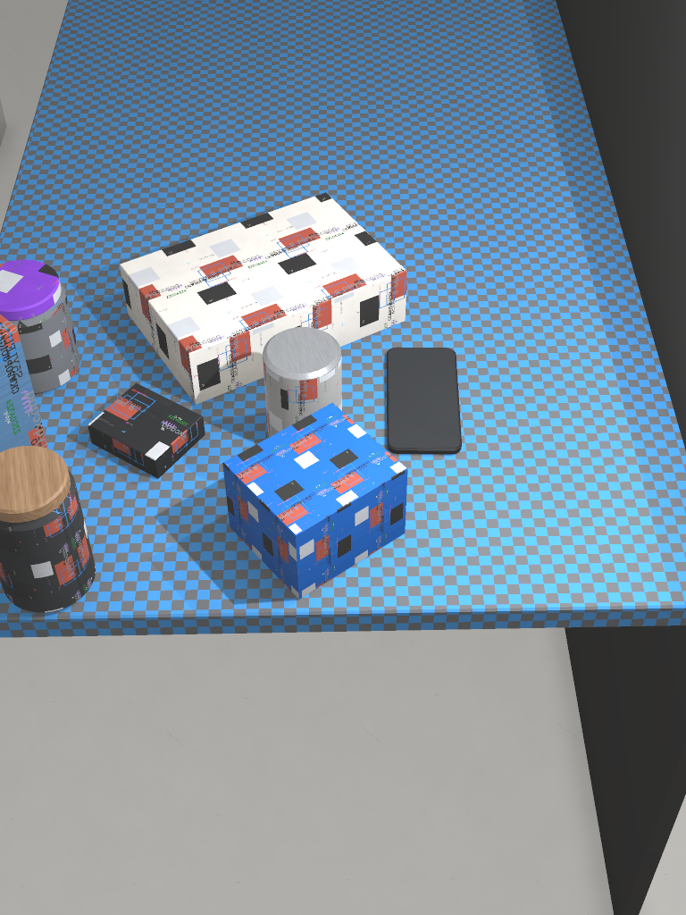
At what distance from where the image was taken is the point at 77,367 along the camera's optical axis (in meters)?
1.297

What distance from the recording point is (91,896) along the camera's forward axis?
1.600 meters

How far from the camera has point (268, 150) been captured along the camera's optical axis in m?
1.594

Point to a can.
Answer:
(300, 375)

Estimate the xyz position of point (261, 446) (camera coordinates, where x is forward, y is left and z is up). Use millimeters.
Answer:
(1103, 73, 10)

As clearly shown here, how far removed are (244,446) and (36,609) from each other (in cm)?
26.8

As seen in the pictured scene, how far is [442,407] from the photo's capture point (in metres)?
1.252

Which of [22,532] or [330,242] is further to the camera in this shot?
[330,242]

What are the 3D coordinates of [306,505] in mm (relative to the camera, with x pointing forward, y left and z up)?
(1055, 31, -41)

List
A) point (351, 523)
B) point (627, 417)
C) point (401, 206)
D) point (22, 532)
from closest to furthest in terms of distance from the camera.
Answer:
point (22, 532), point (351, 523), point (627, 417), point (401, 206)

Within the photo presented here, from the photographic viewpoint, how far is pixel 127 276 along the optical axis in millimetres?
1310

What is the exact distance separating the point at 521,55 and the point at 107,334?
787 millimetres

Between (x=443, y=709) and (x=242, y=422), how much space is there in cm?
71.5

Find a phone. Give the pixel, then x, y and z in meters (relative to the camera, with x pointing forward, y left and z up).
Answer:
(422, 401), at (1.258, -0.081, 0.057)

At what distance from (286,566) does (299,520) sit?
59mm

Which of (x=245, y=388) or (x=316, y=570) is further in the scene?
(x=245, y=388)

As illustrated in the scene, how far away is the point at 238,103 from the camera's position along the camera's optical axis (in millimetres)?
1675

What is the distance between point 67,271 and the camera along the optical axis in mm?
1424

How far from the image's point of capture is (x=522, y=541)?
114.0 cm
